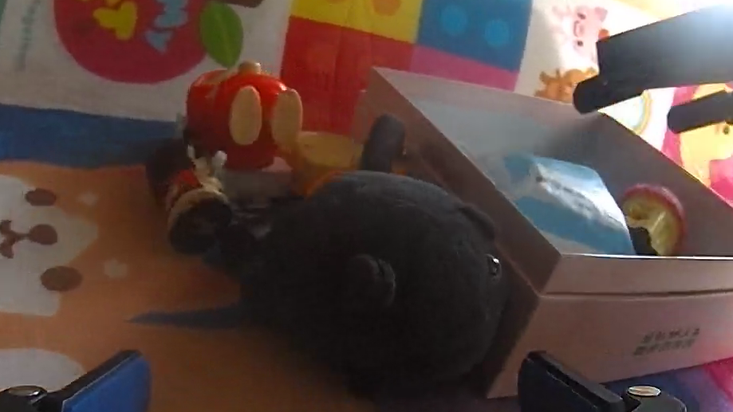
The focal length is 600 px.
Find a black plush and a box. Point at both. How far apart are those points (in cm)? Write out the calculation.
Black plush: pixel (380, 273), depth: about 19.7 cm
Box: pixel (606, 316), depth: about 21.4 cm
Offset in the image plane: about 9.4 cm
Depth offset = 21.4 - 19.7 = 1.7 cm
Distance = sqrt(offset in the image plane^2 + depth offset^2) = sqrt(9.4^2 + 1.7^2) = 9.6 cm
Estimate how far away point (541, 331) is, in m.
0.207
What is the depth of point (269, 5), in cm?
40.4
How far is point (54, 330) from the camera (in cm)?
19.9
